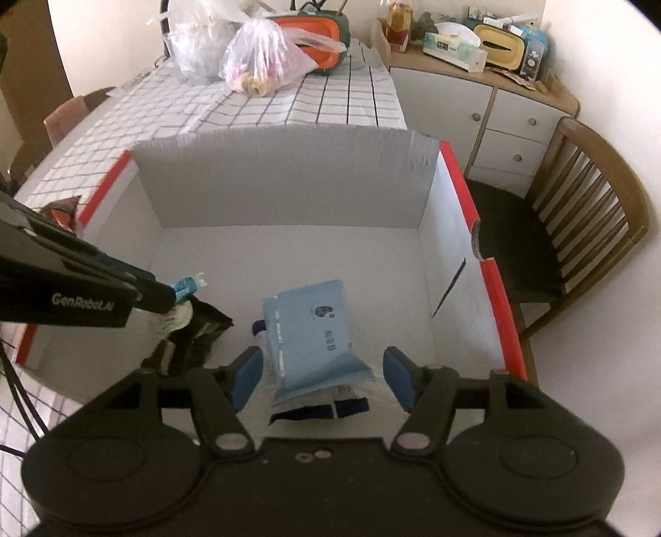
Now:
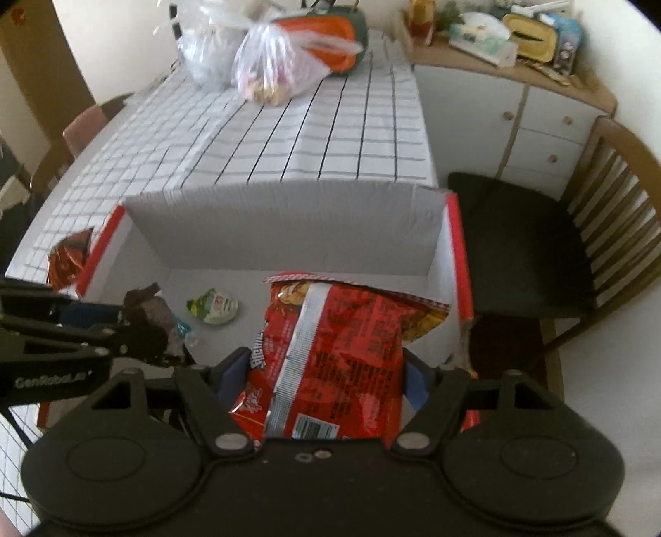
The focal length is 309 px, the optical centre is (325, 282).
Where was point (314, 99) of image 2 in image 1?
[299, 92]
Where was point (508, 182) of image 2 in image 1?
[475, 180]
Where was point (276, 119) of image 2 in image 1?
[264, 106]
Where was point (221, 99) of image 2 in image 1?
[207, 90]
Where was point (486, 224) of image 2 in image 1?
hidden
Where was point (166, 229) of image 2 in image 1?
[170, 178]
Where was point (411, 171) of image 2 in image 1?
hidden
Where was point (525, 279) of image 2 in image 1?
hidden
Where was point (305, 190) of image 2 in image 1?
[317, 133]
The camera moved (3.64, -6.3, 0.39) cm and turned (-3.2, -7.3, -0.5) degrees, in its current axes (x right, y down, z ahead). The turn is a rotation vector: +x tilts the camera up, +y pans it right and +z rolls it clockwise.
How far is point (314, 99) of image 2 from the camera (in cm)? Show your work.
Same point in image 1: (299, 92)
Lens distortion: too large to triangulate
Depth by eye ~ 46.8 cm
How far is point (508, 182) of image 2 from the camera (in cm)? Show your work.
Same point in image 1: (475, 180)
Lens distortion: too large to triangulate
Depth by eye ~ 76.0 cm
